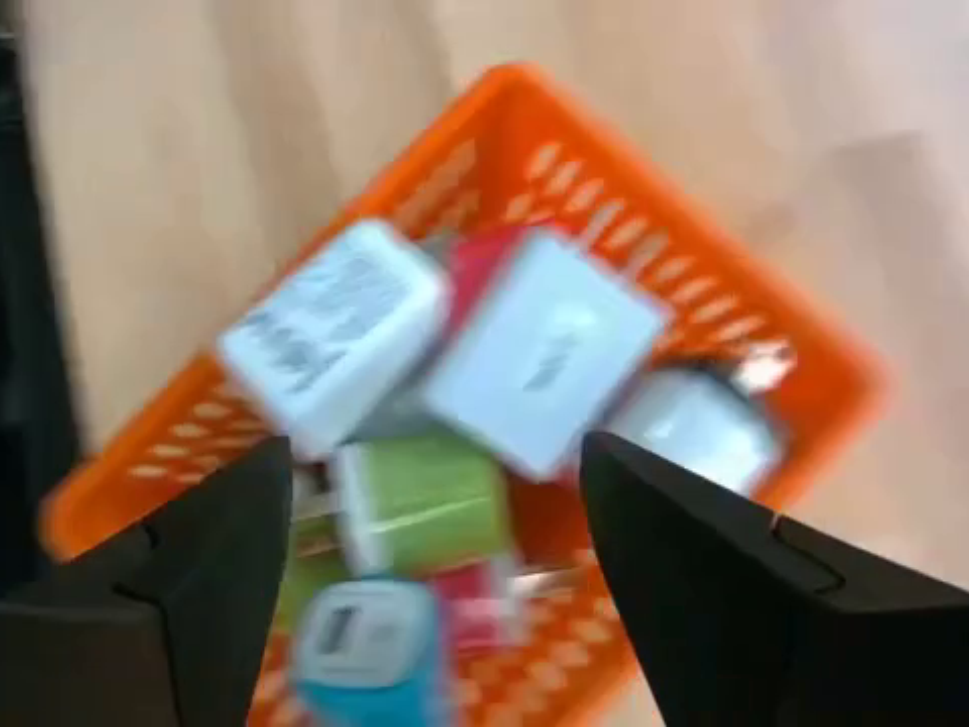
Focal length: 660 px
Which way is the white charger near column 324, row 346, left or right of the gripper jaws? left
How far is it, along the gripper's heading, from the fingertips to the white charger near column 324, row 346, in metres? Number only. 0.037
